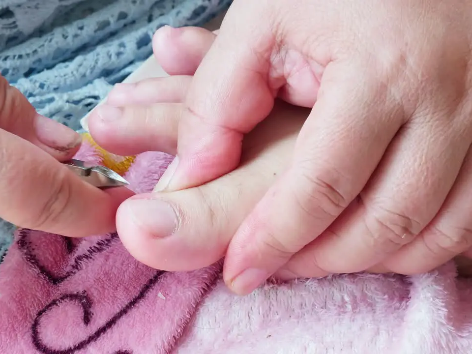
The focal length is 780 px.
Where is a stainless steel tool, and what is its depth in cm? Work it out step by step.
Location: (96, 174)
Edges: (63, 162), (127, 185)
Size in the image = √((127 − 63)² + (185 − 162)²) = 68 px
Actual size ≈ 1.9 cm
Distance from the camera = focal length × actual size / size in the image = 780 × 1.9 / 68 = 21.8 cm
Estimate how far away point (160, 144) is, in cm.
24.1
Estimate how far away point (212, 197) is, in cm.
21.6
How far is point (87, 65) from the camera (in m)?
0.295
